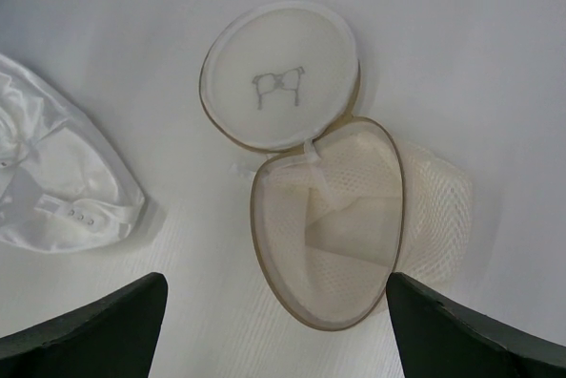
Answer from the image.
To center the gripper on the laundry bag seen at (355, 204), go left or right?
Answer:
right
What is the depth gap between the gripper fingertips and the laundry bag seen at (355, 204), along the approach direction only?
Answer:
15.4cm
